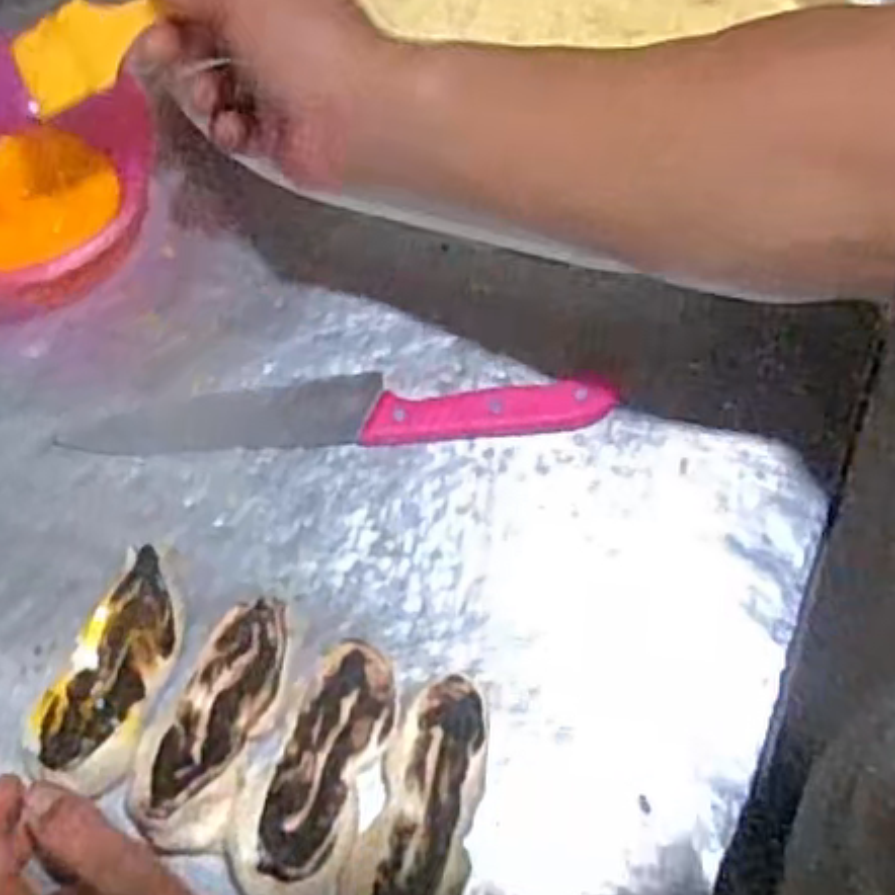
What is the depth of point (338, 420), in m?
0.582
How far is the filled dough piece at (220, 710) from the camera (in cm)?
51.4
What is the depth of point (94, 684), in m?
0.509
